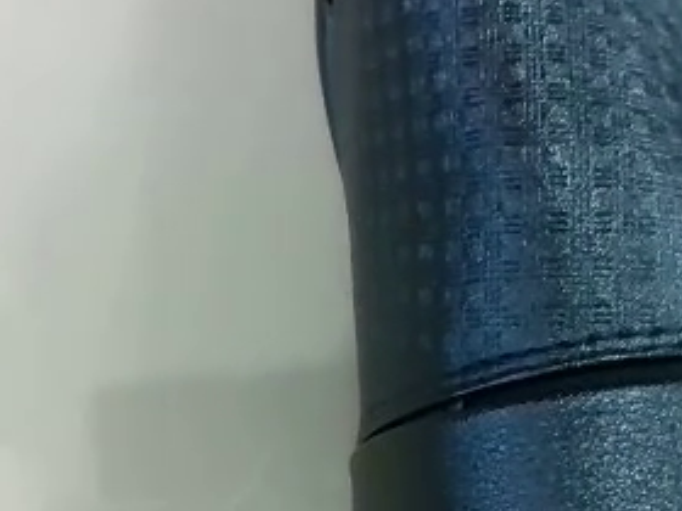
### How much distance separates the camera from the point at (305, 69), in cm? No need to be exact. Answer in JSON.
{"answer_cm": 17}

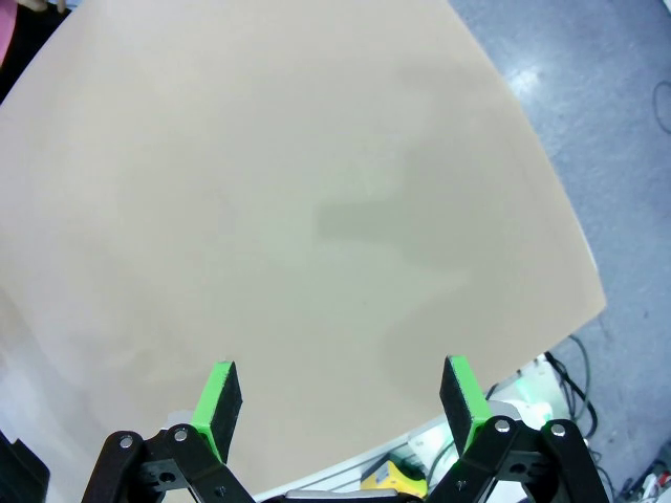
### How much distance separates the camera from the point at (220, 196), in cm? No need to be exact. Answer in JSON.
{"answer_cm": 32}

